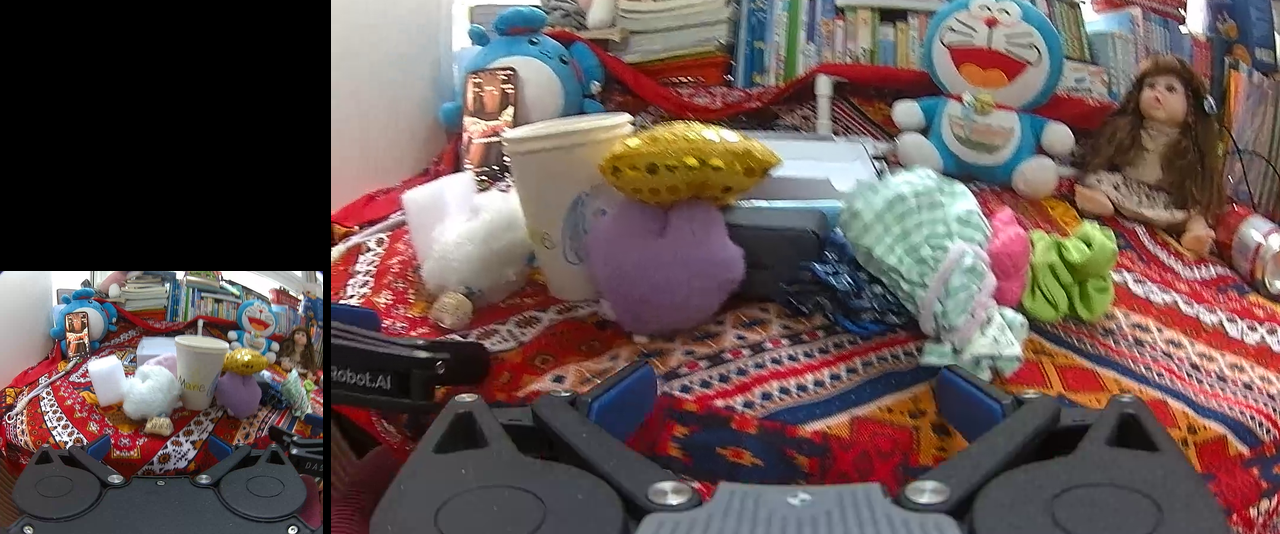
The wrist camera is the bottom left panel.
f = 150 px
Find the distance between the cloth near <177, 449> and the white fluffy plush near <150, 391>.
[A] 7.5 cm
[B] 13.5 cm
A

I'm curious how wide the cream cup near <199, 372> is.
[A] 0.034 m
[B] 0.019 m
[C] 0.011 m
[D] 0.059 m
D

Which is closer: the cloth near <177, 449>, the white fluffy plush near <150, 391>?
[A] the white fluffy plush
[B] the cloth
B

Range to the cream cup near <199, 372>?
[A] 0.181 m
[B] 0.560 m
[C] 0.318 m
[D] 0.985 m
A

